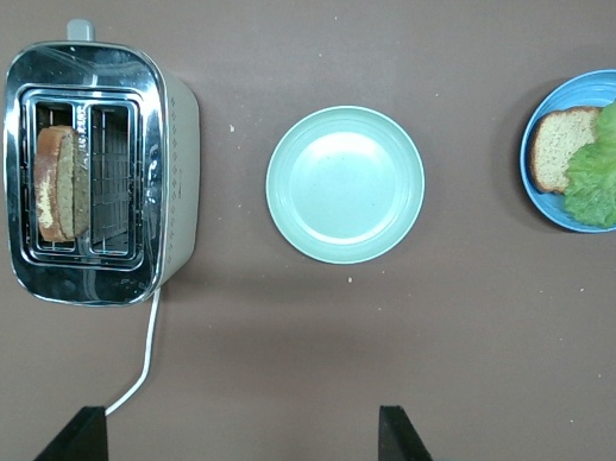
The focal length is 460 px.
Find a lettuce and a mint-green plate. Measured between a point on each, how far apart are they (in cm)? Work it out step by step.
Lettuce: pixel (609, 170), depth ≈ 54.9 cm
Mint-green plate: pixel (345, 171), depth ≈ 59.4 cm
Difference across the image ≈ 31.1 cm
Depth difference = 59.4 − 54.9 = 4.5 cm
Total distance = √(difference across the image² + depth difference²) = √(31.1² + 4.5²) = 31.4 cm
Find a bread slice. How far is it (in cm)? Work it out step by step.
Pixel: (62, 213)
Opposite edges: (56, 126), (65, 242)
Apparent span = √((65 − 56)² + (242 − 126)²) = 116 px
Physical span ≈ 10.2 cm
Depth = focal length × physical span ÷ apparent span = 460 × 10.2 ÷ 116 = 40.4 cm
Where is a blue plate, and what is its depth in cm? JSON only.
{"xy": [594, 88], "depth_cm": 56.7}
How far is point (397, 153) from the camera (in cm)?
58.2
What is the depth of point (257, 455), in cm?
67.2
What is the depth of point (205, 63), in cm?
58.4
